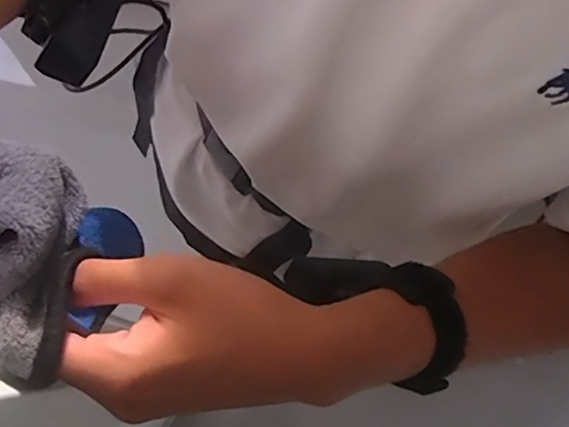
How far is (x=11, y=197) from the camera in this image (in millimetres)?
209

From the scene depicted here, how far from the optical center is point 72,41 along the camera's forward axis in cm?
32.6

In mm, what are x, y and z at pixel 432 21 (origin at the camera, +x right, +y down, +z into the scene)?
(55, -72, 228)

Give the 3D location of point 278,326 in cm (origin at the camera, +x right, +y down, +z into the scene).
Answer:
(-0.3, 4.7, 23.6)

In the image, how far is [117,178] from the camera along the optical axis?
83.7 cm

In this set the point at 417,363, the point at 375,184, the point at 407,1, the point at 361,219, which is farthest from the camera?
the point at 361,219

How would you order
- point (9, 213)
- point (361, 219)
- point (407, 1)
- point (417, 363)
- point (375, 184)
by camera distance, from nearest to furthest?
1. point (9, 213)
2. point (407, 1)
3. point (417, 363)
4. point (375, 184)
5. point (361, 219)

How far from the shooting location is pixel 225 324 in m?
0.23

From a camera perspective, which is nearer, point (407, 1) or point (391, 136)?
point (407, 1)

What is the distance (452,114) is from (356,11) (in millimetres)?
64

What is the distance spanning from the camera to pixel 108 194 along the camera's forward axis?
83.3cm

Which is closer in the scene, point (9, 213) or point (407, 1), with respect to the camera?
point (9, 213)

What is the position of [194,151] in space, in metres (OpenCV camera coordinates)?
(-0.076, -0.051, 0.477)

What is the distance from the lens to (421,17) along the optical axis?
23.0 centimetres

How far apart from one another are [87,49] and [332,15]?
6.26 inches

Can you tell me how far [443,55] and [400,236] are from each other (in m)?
0.19

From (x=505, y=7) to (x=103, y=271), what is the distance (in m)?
0.18

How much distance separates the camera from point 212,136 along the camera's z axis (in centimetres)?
43.6

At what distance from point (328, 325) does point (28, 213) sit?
0.13 m

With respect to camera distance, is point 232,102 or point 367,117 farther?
point 232,102

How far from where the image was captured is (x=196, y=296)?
0.23 meters

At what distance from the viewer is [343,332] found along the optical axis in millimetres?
254

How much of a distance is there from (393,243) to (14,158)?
0.28 meters
